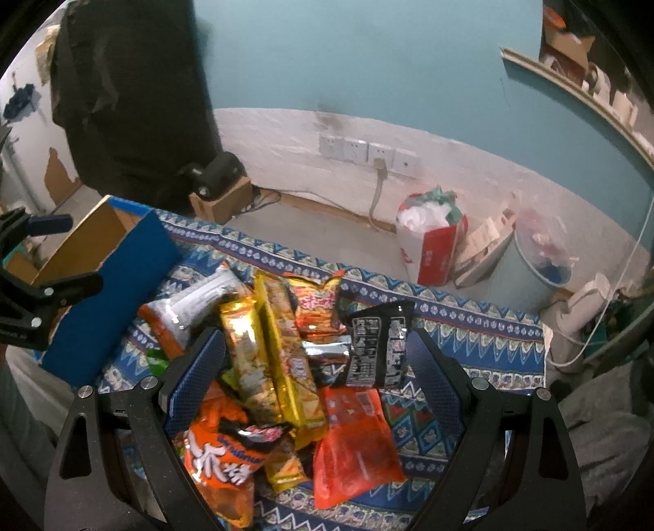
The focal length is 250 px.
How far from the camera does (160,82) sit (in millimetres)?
581

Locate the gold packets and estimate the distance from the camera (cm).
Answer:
(282,347), 25.6 cm

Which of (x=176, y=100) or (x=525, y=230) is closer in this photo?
(x=525, y=230)

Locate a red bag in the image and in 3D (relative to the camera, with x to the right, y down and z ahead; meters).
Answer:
(352, 441), at (0.037, 0.184, 0.213)

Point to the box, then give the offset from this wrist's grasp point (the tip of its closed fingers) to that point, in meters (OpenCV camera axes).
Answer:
(110, 294), offset (-0.298, 0.007, 0.143)

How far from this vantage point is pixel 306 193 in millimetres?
998

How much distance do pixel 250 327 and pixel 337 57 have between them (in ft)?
2.373

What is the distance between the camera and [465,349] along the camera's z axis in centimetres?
28.3

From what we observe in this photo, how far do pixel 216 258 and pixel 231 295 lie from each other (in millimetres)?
111

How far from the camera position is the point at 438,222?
0.614 metres

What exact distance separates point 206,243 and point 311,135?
584 mm

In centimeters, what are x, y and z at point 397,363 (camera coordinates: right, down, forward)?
(8.9, 11.0, 25.4)

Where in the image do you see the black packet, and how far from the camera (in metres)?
[376, 343], 0.255 metres

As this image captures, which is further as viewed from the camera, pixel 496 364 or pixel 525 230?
pixel 525 230

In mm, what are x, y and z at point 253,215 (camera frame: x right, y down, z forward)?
(-266, -209, 1026)

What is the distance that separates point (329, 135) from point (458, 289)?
2.199ft

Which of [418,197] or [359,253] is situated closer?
[418,197]

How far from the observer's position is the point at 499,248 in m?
0.599

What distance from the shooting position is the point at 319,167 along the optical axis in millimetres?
872

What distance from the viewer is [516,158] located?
1.619 ft

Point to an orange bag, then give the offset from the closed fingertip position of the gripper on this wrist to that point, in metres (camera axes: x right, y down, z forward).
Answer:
(221, 458), offset (-0.082, 0.127, 0.026)

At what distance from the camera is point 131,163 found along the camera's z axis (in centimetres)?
65.5
